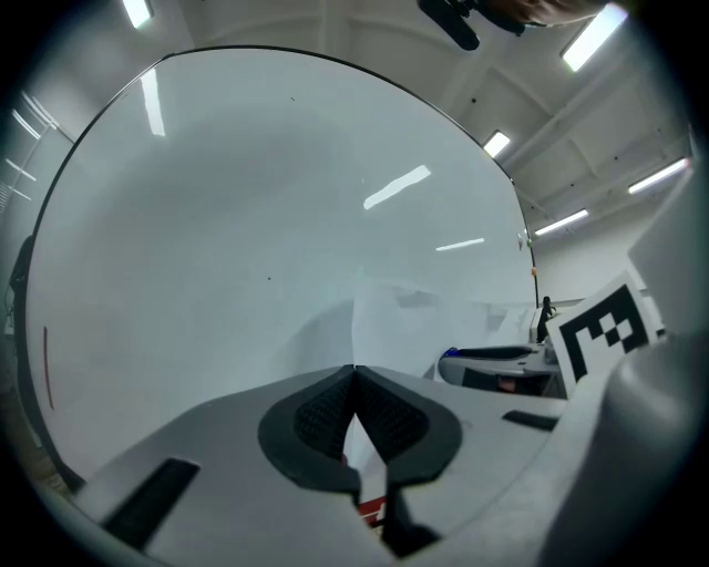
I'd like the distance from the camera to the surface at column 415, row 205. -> 19 centimetres.
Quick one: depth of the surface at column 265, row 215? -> 12 centimetres.
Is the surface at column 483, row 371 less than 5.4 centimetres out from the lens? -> Nope.
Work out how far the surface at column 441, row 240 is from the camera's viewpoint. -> 20 centimetres.
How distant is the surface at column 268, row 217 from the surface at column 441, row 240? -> 20 centimetres.
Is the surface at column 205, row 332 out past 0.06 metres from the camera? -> Yep.
